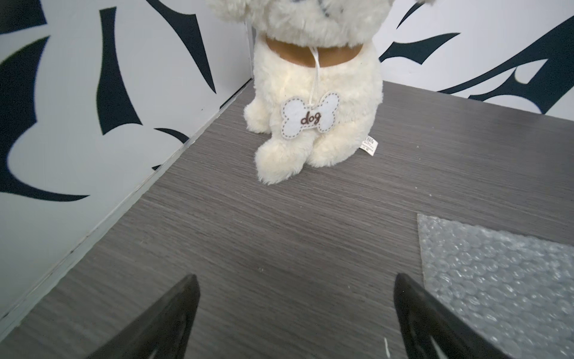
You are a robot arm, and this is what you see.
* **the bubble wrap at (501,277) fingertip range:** 18.7 cm
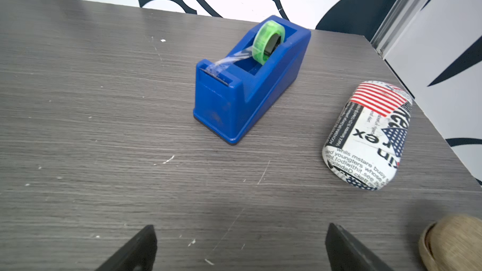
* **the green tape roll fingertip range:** 17.2 cm
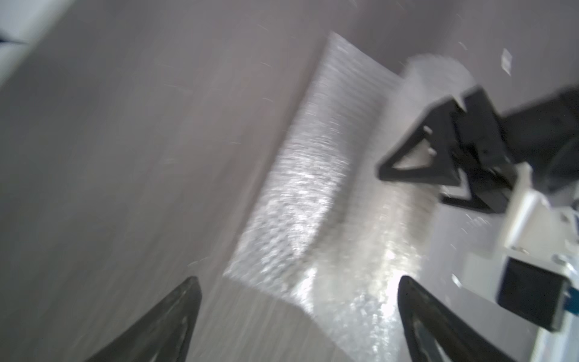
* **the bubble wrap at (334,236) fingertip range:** 15.7 cm
